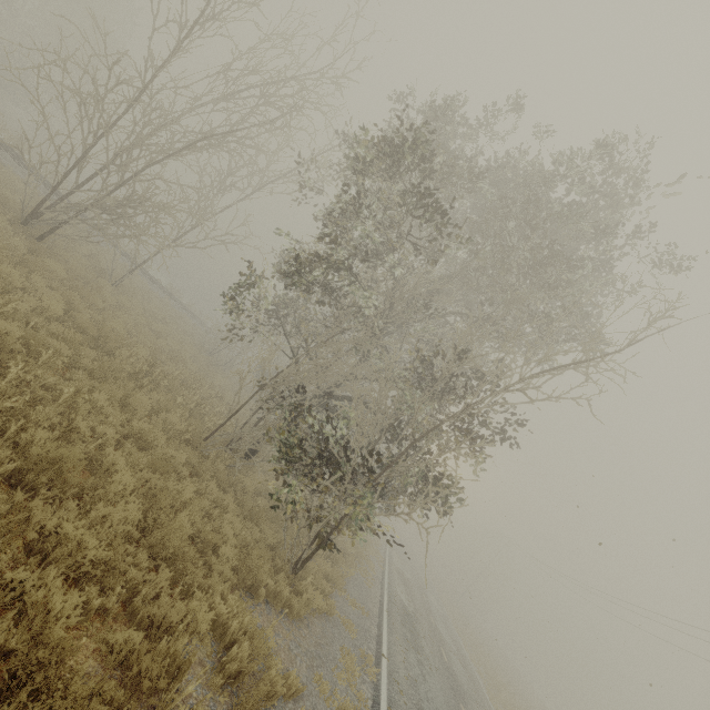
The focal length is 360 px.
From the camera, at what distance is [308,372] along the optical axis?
10.9 meters

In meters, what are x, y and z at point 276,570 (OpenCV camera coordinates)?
(-1.91, 5.28, 8.68)

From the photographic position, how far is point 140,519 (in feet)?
19.5

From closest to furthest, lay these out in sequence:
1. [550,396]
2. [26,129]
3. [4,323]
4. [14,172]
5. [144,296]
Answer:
[4,323], [550,396], [14,172], [144,296], [26,129]

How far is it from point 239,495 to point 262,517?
1.09m

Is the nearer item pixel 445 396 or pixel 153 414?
pixel 153 414

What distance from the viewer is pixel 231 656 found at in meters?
4.87

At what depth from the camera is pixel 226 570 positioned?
21.1 ft

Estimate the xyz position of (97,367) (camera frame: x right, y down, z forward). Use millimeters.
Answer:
(-6040, 299, 8312)

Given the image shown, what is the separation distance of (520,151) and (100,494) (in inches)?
609

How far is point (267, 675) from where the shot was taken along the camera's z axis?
208 inches

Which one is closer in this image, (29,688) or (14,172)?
(29,688)

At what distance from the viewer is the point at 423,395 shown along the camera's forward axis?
34.0 feet

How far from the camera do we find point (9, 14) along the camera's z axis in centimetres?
2830

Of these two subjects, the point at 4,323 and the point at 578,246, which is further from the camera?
the point at 578,246

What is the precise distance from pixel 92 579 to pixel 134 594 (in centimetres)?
72

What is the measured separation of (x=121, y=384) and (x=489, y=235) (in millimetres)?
12701

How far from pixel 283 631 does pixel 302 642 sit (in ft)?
2.01

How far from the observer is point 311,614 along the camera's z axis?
8461mm

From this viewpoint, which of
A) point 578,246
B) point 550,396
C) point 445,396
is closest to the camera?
point 550,396

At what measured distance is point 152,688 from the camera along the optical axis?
11.5ft
